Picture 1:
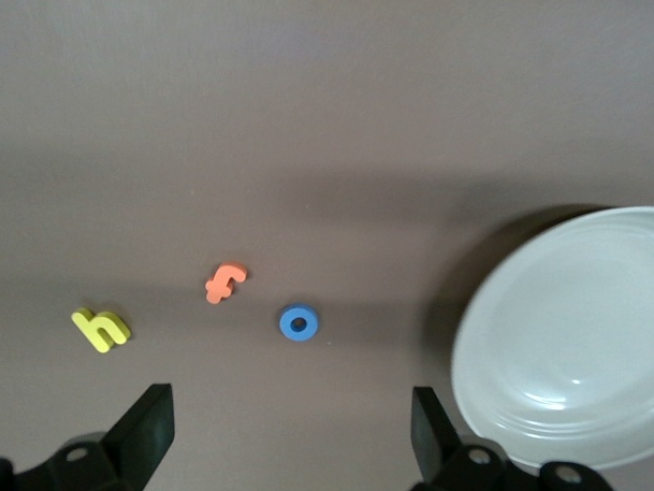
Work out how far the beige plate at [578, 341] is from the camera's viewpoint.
29.0cm
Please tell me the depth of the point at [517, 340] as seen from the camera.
28.7cm
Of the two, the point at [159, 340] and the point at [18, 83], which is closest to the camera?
the point at [18, 83]
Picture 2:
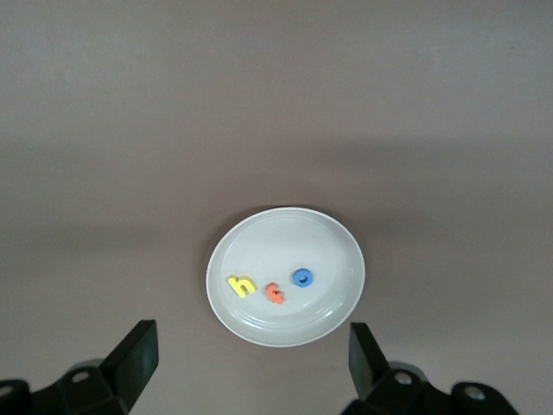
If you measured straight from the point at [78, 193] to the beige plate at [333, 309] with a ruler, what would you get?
34.5cm
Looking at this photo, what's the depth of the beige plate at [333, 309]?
44.8cm
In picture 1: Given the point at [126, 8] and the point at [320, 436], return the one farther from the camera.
the point at [320, 436]
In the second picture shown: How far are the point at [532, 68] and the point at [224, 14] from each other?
35.2cm
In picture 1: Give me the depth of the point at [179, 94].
23.4cm
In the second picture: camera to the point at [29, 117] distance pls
34.7cm
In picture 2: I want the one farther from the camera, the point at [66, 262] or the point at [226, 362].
the point at [226, 362]
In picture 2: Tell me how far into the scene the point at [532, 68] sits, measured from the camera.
38.1cm
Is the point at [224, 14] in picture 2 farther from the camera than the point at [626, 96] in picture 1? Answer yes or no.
yes
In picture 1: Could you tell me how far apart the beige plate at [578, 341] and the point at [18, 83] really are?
38.8cm
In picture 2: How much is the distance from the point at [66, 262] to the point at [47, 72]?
21.6cm
